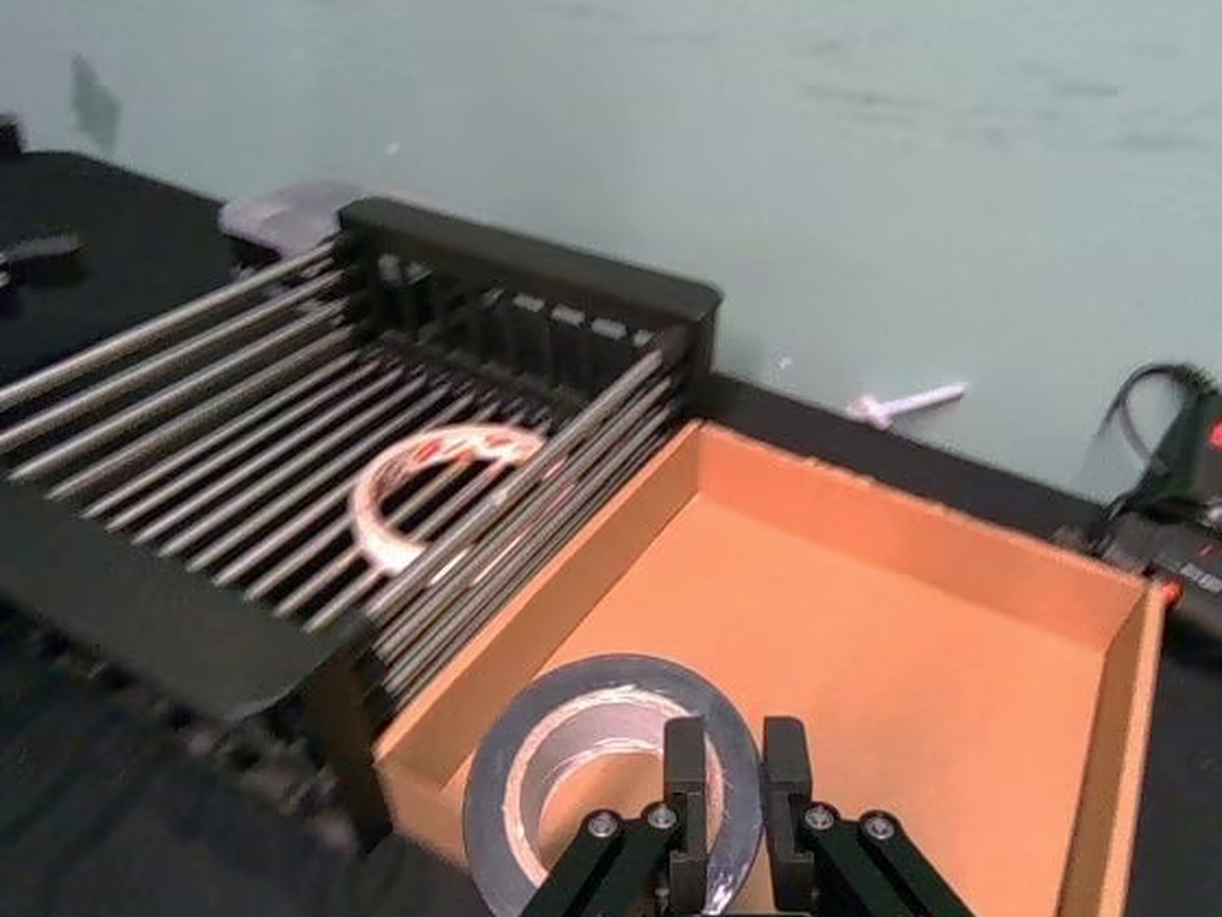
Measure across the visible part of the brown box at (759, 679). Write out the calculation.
True size: about 21.0 cm
Opposite edges: (489, 623), (1142, 759)
Size in the image = sqrt((1142 - 489)^2 + (759 - 623)^2) = 667 px
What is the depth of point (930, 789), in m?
0.290
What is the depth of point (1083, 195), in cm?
36.1
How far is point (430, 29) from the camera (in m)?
0.493
